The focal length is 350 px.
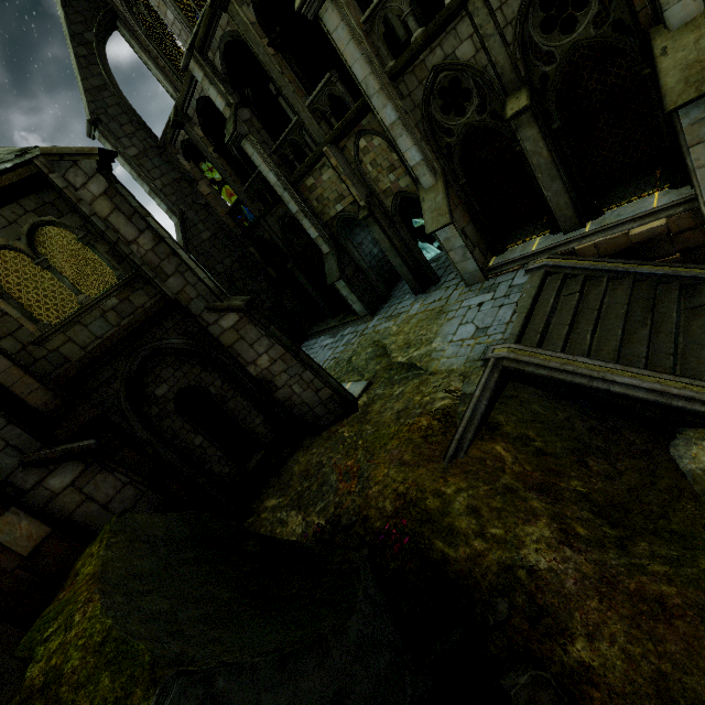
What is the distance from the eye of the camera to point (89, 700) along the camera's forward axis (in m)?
2.48

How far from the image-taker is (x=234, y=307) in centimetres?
861

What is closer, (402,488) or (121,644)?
(121,644)

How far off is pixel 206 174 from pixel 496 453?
56021 mm

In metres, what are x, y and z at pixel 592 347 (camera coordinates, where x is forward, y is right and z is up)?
(8.03, 5.46, 0.11)

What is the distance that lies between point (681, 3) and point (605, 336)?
6148mm

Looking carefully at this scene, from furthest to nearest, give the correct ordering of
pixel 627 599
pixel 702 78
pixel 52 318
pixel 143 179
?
pixel 52 318 → pixel 143 179 → pixel 702 78 → pixel 627 599

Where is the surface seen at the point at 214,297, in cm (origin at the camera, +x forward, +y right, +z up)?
(859, -337, 133)

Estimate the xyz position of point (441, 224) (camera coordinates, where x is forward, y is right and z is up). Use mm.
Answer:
(10992, 2765, 4002)

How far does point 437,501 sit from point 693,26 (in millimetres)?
9691

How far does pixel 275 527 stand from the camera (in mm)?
8070

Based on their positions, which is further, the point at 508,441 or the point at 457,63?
the point at 457,63

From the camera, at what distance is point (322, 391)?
9.76 m

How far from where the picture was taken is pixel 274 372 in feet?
31.0

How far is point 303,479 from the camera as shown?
8875mm

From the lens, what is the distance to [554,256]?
10.1m

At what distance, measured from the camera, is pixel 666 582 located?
473cm

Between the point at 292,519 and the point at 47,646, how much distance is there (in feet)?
16.7

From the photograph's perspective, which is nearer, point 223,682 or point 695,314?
point 223,682

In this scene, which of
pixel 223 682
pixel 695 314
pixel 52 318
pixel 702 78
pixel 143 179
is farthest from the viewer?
pixel 52 318

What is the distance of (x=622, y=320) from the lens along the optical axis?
26.6 ft

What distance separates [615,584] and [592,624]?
0.63m

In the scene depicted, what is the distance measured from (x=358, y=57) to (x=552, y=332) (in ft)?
29.6
